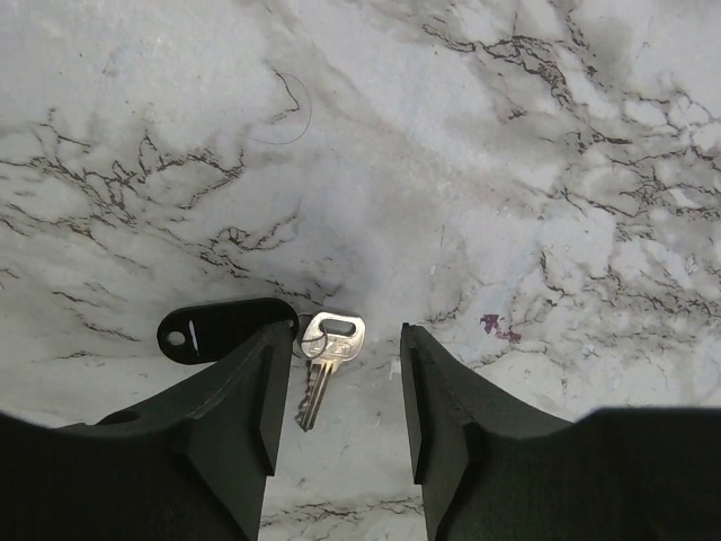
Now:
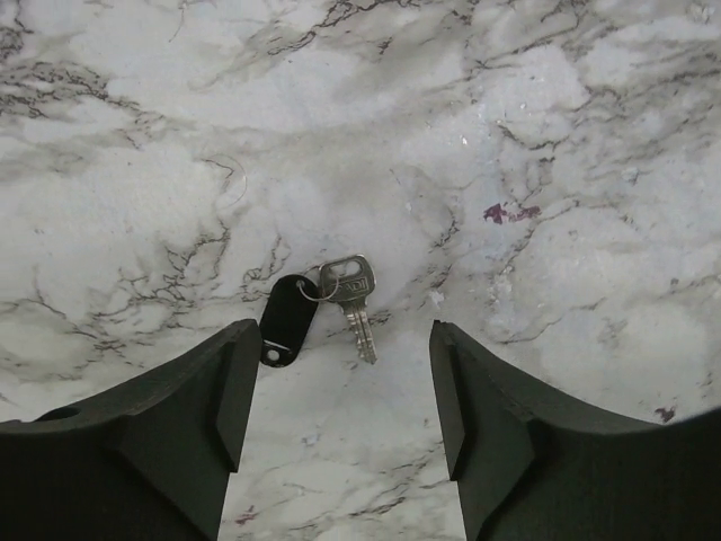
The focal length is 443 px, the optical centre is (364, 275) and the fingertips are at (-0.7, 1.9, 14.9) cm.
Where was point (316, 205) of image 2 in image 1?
[356, 210]
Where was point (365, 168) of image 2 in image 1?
[424, 208]
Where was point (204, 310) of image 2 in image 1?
[141, 237]
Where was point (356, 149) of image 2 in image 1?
[430, 185]
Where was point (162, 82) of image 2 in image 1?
out of view
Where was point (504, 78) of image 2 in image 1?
[571, 216]
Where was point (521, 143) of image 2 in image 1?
[545, 277]
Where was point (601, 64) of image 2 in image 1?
[626, 256]
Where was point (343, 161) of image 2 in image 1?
[410, 187]
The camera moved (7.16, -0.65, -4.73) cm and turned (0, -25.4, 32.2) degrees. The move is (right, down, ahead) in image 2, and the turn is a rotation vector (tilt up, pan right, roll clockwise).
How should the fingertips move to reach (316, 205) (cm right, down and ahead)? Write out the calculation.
Same point in image 1: (356, 210)
Lens distortion: small
With the camera's turn undone = (356, 210) rotated by (0, 25.4, -32.2) degrees = (515, 163)
Parallax in x = 515 − 316 = 199 px
Pixels from centre = 515 − 364 = 151 px
Depth = (focal length × move right − pixels from centre × move ahead) / parallax = (443 × 7.16 − 151 × (-4.73)) / 199 = (3171.88 − (-714.23)) / 199 = 3886.11 / 199 = 19.5 cm
Right of the camera = (x − centre x) × depth / focal length = (316 − 364) × 19.5 / 443 = -2.1 cm
Down from the camera = (y − centre y) × depth / focal length = (205 − 275) × 19.5 / 443 = -3.1 cm
From the fingertips = (right, down, depth) − fingertips = (-2.1, -3.1, 19.5) − (-0.7, 1.9, 14.9) = (-1.4, -5.0, 4.6) cm
Would the fingertips close on that exact spot? no
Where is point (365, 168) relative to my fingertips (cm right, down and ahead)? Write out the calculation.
Same point in image 1: (424, 208)
Lens distortion: small
With the camera's turn undone = (424, 208) rotated by (0, 25.4, -32.2) degrees = (584, 113)
Parallax in x = 584 − 365 = 219 px
Pixels from centre = 584 − 364 = 220 px
Depth = (focal length × move right − pixels from centre × move ahead) / parallax = (443 × 7.16 − 220 × (-4.73)) / 219 = (3171.88 − (-1040.6)) / 219 = 4212.48 / 219 = 19.2 cm
Right of the camera = (x − centre x) × depth / focal length = (365 − 364) × 19.2 / 443 = 0.0 cm
Down from the camera = (y − centre y) × depth / focal length = (168 − 275) × 19.2 / 443 = -4.6 cm
From the fingertips = (right, down, depth) − fingertips = (0.0, -4.6, 19.2) − (-0.7, 1.9, 14.9) = (0.7, -6.5, 4.3) cm
Would the fingertips close on that exact spot? no
